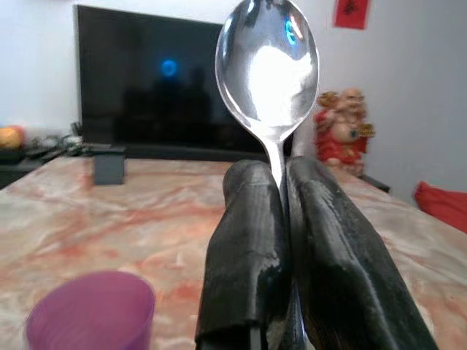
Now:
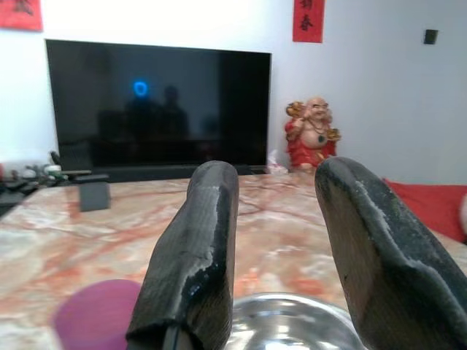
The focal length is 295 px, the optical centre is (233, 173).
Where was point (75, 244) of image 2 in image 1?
[82, 219]
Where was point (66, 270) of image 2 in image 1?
[67, 248]
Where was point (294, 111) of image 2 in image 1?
[327, 101]
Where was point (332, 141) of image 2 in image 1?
[364, 138]
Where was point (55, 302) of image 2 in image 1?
[49, 284]
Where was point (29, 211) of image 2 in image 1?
[41, 179]
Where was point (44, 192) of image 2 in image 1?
[59, 161]
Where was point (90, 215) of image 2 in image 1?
[103, 189]
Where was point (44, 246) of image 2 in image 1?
[49, 218]
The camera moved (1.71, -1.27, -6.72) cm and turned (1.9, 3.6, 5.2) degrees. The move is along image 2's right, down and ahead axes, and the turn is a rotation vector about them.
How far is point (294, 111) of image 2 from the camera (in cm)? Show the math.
Match in image 1: (327, 101)
Lens distortion: small
Without the rotation = (327, 101) rotated by (-1.9, -3.6, -5.2) degrees = (300, 105)
Disparity in x = 300 - 294 = 6 px, too small to triangulate
Estimated depth ≈ 159.7 cm
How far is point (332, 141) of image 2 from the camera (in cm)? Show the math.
Match in image 1: (364, 138)
Lens distortion: small
Without the rotation = (364, 138) rotated by (-1.9, -3.6, -5.2) degrees = (339, 138)
Disparity in x = 339 - 332 = 7 px, too small to triangulate
Estimated depth ≈ 161.6 cm
